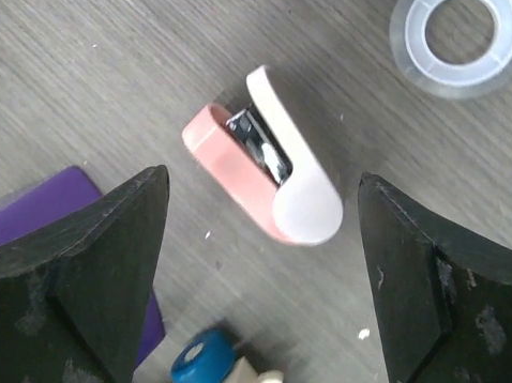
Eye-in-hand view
Which side border of the image, right or left, has more space between it and the purple container located at (34, 207)?
right
Which half of the photo could you skip when looking for the part of the purple container located at (34, 207), right or left?
right
